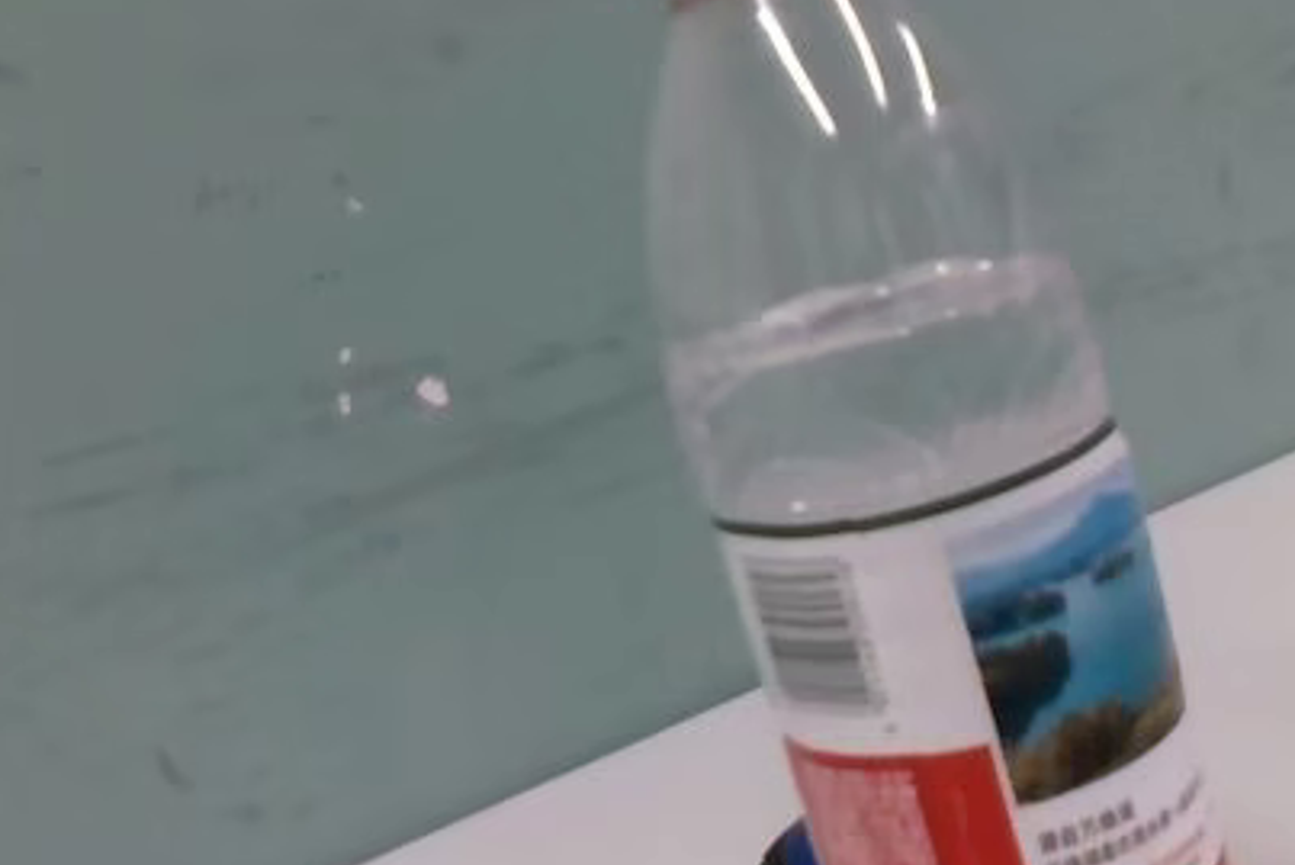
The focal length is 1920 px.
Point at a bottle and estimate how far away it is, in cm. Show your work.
Pixel: (882, 361)
Opposite edges: (701, 491), (1100, 368)
Apparent size = sqrt((1100 - 701)^2 + (491 - 368)^2) = 418 px
Physical size ≈ 6.2 cm
Depth = focal length * physical size / apparent size = 1920 * 6.2 / 418 = 28.5 cm
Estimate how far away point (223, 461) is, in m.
0.542
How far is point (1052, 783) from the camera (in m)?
0.282
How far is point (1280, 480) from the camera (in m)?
0.670
